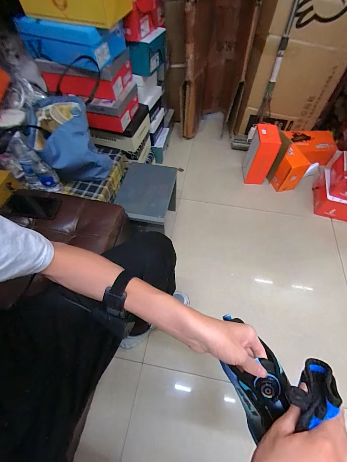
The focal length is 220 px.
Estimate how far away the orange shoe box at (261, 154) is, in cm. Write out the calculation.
Endpoints: (272, 124), (250, 184)
True span: about 34.6 cm
Span in pixels = sqrt((272 - 250)^2 + (184 - 124)^2) = 64 px
Depth = focal length * true span / span in pixels = 220 * 34.6 / 64 = 118.9 cm
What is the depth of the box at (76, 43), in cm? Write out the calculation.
Endpoints: (22, 41), (125, 48)
True span: about 39.0 cm
Span in pixels = sqrt((125 - 22)^2 + (48 - 41)^2) = 103 px
Depth = focal length * true span / span in pixels = 220 * 39.0 / 103 = 83.3 cm
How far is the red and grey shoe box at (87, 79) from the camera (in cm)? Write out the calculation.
Endpoints: (44, 83), (132, 73)
True span: about 36.5 cm
Span in pixels = sqrt((132 - 44)^2 + (83 - 73)^2) = 89 px
Depth = focal length * true span / span in pixels = 220 * 36.5 / 89 = 90.2 cm
